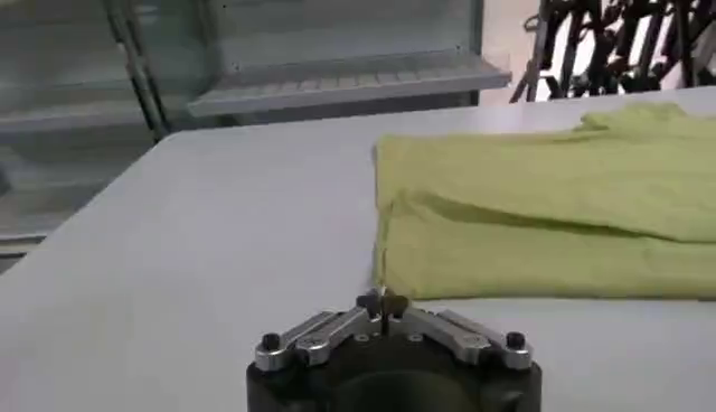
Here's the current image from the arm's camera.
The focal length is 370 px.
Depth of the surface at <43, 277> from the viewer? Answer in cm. Around 31.9 cm.
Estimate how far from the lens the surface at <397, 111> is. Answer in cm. Depth: 136.7 cm.
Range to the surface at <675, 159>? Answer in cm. Looks like 39.2 cm.
